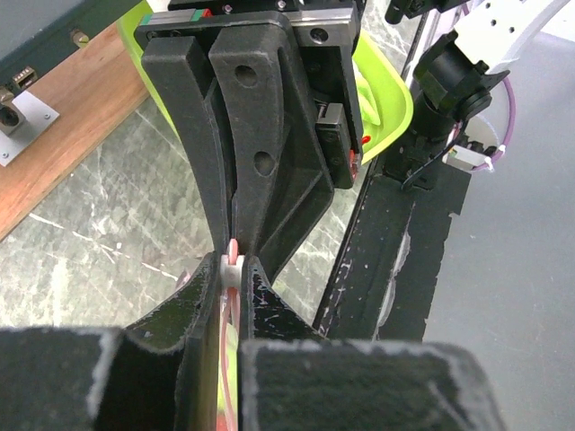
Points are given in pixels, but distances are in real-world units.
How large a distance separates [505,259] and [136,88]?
21.37 inches

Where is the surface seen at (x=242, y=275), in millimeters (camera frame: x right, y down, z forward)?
(-14, 19, 120)

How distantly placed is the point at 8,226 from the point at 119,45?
0.304 meters

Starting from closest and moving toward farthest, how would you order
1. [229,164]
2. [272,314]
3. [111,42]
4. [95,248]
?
[272,314] → [229,164] → [95,248] → [111,42]

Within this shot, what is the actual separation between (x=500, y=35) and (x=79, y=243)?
0.515 meters

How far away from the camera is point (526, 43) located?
0.406 metres

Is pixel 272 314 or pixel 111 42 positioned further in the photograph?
pixel 111 42

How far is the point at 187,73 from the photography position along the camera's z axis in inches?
5.05

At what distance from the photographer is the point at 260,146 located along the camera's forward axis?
13.8 centimetres

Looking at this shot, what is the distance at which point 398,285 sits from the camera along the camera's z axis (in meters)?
0.483

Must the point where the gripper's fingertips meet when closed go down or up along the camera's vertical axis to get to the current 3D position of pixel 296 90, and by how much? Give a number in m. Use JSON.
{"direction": "up", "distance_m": 0.061}

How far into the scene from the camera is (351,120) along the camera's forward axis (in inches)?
6.67

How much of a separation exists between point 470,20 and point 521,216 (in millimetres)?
265

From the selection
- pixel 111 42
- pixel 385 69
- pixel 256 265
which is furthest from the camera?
pixel 111 42

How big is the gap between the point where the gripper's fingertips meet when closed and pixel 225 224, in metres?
0.019

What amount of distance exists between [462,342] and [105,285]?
427mm

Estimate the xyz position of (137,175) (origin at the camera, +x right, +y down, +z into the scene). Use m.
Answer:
(-0.199, -0.053, 0.500)

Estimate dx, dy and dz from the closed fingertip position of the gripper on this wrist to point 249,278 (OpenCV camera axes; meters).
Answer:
(0.009, 0.000, -0.035)

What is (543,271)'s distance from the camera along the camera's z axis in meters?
0.511

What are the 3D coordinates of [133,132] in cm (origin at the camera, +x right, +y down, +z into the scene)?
(-21.4, -11.6, 52.1)

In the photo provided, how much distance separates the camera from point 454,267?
0.500 metres

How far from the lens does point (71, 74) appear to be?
52.7cm

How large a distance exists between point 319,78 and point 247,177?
4.9 centimetres

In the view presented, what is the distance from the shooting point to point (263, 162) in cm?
14.5

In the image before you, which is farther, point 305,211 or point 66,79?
point 66,79

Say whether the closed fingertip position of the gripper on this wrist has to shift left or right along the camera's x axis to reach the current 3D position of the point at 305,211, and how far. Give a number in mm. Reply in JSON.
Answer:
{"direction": "right", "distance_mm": 28}

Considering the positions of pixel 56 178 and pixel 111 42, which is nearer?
pixel 56 178
